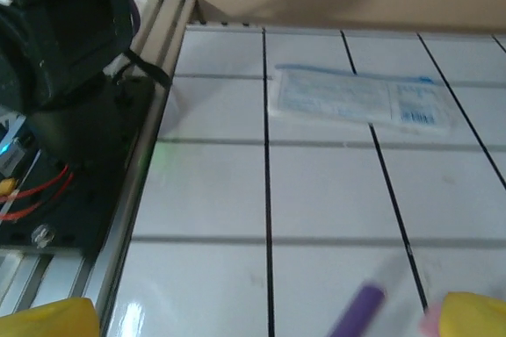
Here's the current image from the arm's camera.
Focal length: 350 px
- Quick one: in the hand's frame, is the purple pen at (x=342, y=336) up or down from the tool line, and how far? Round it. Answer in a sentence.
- From the hand camera's perspective, the purple pen at (x=342, y=336) is offset from the gripper centerline by 4 inches down.
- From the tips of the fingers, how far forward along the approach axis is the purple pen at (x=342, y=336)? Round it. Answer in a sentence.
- Looking down the gripper's axis, the fingertips are behind the purple pen at (x=342, y=336) by 3 inches.
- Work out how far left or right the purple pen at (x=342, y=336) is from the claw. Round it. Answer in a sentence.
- With respect to the gripper tips, the lateral displacement of the purple pen at (x=342, y=336) is 2 inches to the right.
